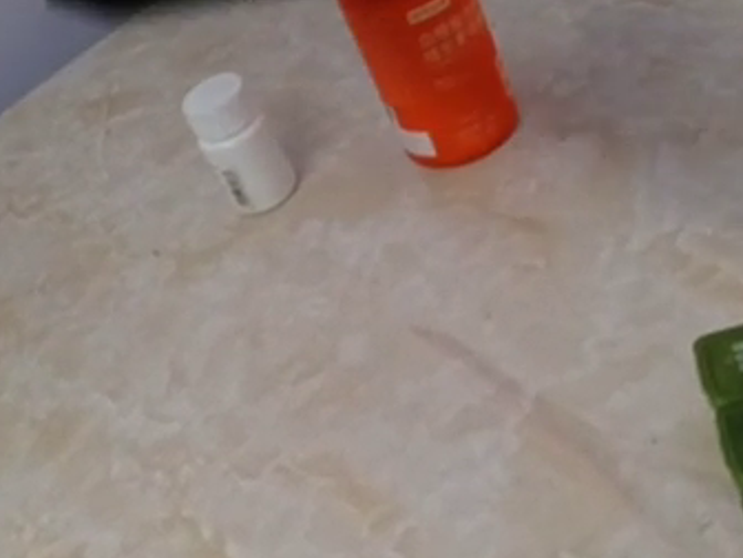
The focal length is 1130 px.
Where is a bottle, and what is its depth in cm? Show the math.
Position in the image: (239, 145)
Opposite edges: (202, 82), (275, 206)
Size in pixels = √((275 − 202)² + (206 − 82)²) = 144 px
True size ≈ 6.4 cm
Distance = focal length × true size / size in pixels = 1130 × 6.4 / 144 = 50.2 cm
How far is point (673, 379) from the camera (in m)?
0.361
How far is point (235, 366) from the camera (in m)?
0.442
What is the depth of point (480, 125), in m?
0.464
